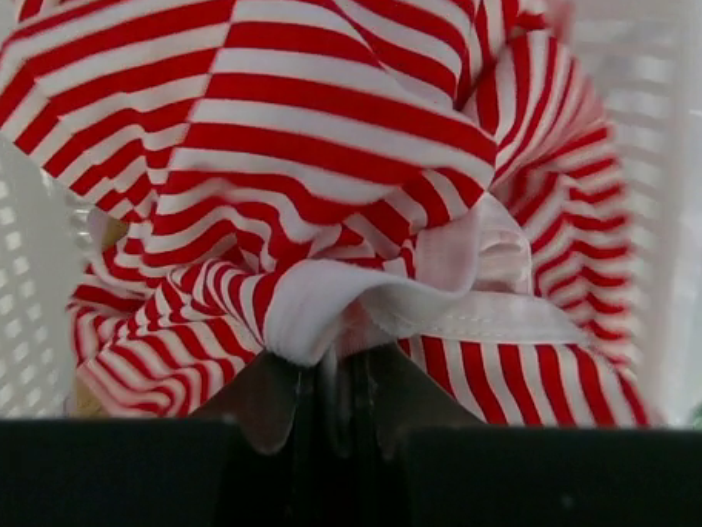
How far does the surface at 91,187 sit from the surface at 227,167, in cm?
4.1 centimetres
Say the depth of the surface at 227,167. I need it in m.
0.124 metres
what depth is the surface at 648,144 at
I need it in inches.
7.1 inches
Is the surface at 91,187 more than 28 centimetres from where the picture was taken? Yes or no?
no
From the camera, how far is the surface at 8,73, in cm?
12.9 centimetres
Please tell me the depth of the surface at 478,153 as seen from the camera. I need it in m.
0.122 metres
